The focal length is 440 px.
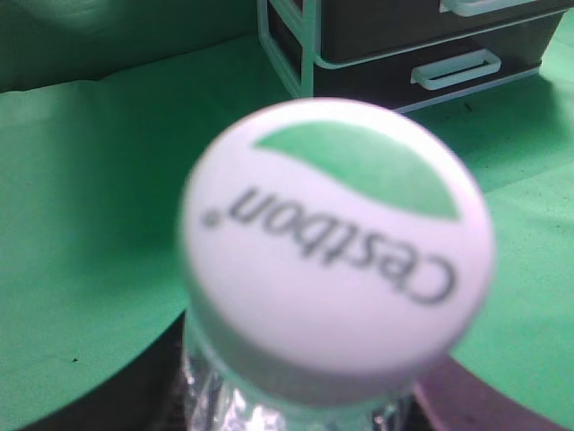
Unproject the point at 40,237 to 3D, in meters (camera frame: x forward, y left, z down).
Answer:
(0.451, 0.249, 0.037)

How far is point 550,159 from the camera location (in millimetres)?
509

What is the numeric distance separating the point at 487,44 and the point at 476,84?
2.34 inches

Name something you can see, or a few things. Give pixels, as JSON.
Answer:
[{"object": "water bottle", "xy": [336, 243]}]

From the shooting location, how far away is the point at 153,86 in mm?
599

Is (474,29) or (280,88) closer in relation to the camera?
(474,29)

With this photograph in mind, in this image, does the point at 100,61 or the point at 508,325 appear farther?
the point at 100,61

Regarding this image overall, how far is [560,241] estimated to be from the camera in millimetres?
439

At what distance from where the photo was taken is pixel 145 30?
0.599 metres

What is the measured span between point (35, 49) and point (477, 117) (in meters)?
0.561

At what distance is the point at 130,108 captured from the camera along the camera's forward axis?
572 millimetres

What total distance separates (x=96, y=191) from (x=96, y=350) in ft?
0.594

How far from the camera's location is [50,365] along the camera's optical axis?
371 mm

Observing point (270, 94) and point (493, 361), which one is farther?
point (270, 94)

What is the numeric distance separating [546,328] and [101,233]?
42.6cm

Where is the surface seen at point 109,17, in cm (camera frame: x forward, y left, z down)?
(56.8, 22.6, -23.4)

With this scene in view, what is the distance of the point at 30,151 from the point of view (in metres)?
0.525

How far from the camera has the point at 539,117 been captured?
1.817ft
